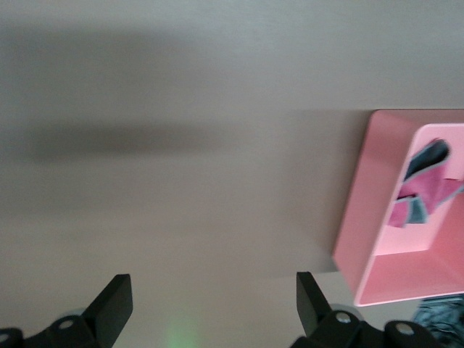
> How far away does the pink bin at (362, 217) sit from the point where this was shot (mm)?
445
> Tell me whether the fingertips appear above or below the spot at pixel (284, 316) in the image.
above
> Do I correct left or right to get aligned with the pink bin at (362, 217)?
right
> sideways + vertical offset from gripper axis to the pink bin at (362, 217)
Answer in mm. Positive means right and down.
218, 40
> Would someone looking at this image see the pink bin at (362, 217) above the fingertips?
yes
